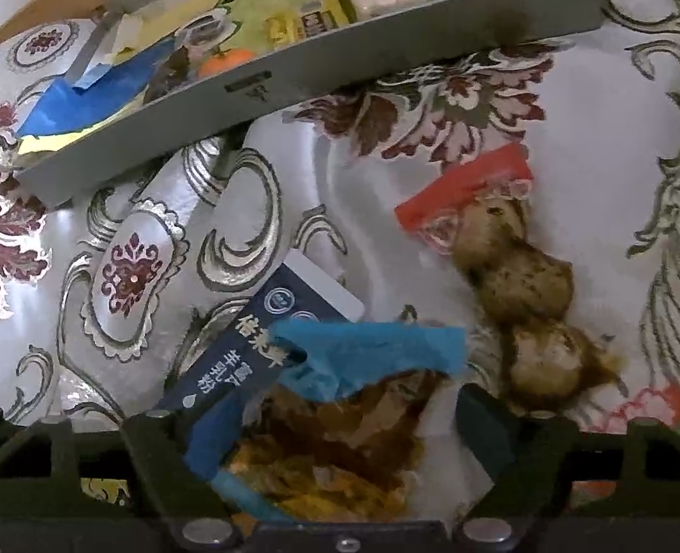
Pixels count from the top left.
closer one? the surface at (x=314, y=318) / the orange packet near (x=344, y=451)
The orange packet near (x=344, y=451).
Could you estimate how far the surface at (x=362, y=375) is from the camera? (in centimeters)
15.0 cm.
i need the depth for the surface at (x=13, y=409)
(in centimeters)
22.6 cm.
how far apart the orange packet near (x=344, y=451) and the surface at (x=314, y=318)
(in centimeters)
5.7 cm.
